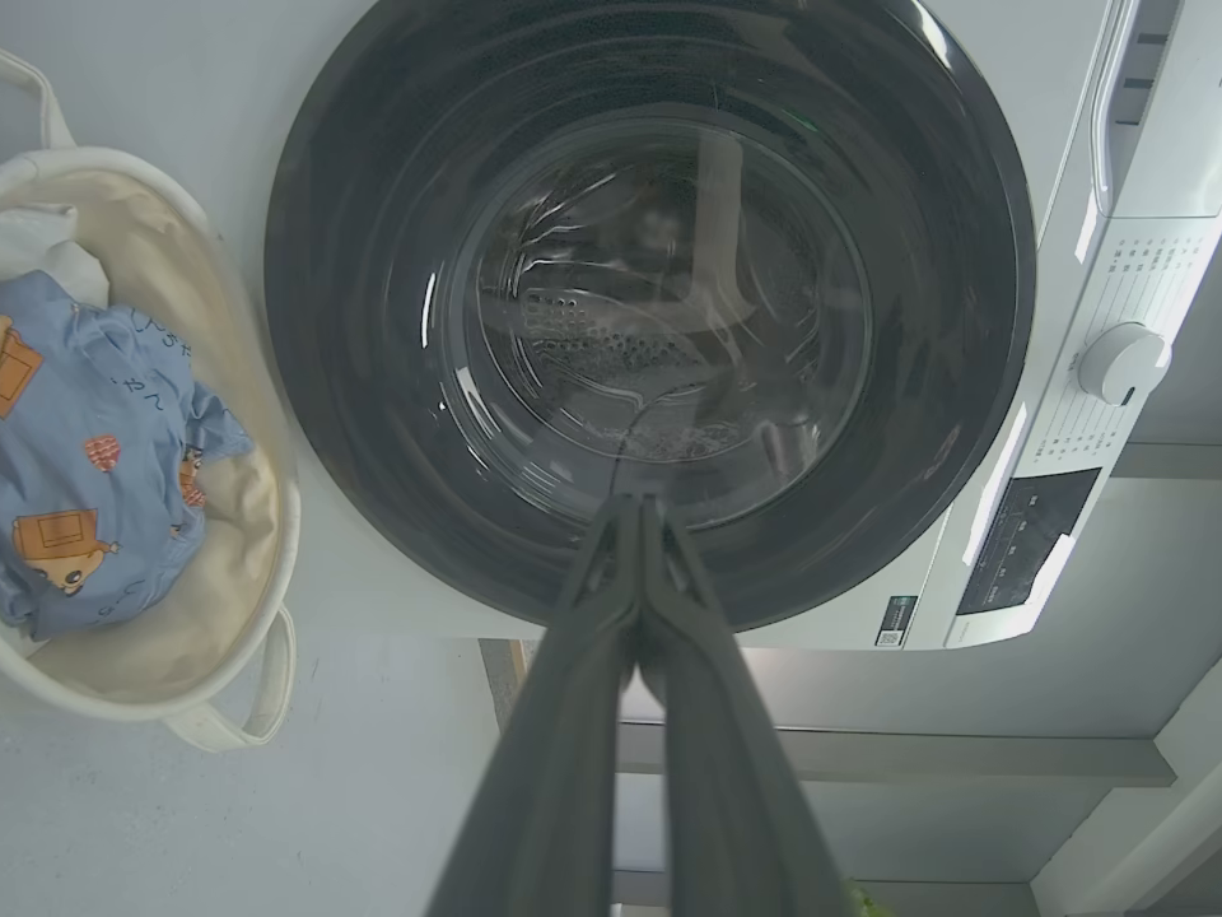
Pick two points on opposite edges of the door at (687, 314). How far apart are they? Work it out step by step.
True span ≈ 47.4 cm
Opposite edges: (270, 314), (1031, 314)
Span in the image = 1031 − 270 = 761 px
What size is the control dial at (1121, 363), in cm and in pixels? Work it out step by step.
True span ≈ 5.4 cm
Opposite edges: (1101, 400), (1142, 325)
Span in the image = √((1142 − 1101)² + (400 − 325)²) = 85 px
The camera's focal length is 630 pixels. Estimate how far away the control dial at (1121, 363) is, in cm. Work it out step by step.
Distance = focal length × true span ÷ span in the image = 630 × 5.4 ÷ 85 = 40.0 cm
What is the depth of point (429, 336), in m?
0.44
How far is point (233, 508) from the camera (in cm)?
46.6
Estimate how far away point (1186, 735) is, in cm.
192.4
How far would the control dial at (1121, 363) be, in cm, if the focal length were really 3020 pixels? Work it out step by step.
Distance = focal length × true span ÷ span in the image = 3020 × 5.4 ÷ 85 = 191.9 cm
